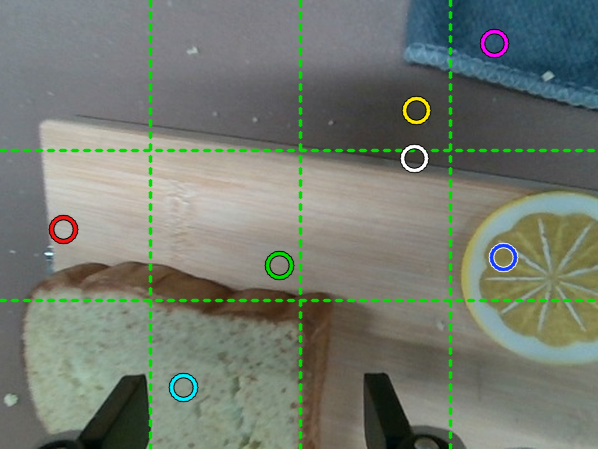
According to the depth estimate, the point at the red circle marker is 225 millimeters from the camera.
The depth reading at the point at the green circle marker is 196 millimeters.
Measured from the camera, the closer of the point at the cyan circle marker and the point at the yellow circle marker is the point at the yellow circle marker.
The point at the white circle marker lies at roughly 179 millimeters from the camera.
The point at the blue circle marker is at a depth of 164 millimeters.
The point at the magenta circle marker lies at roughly 154 millimeters from the camera.
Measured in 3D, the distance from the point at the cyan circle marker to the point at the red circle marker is 90 millimeters.
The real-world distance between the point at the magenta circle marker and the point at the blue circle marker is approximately 68 millimeters.
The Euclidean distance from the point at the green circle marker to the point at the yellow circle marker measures 77 millimeters.
